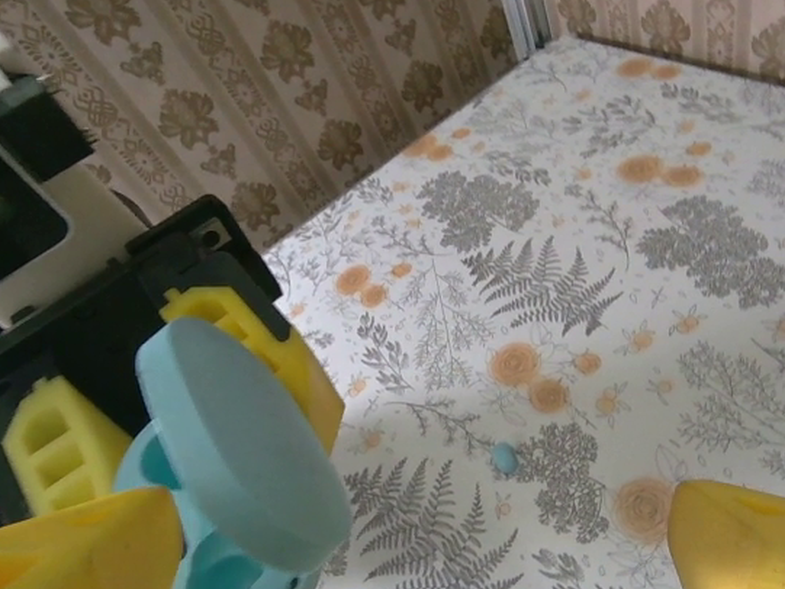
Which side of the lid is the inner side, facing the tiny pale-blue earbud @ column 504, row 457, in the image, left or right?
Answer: Right.
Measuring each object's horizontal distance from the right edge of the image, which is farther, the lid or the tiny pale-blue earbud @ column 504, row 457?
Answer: The lid.
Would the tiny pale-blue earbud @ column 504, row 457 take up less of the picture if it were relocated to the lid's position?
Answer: No.
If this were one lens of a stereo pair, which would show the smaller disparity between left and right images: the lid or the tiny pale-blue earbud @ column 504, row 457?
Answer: The tiny pale-blue earbud.
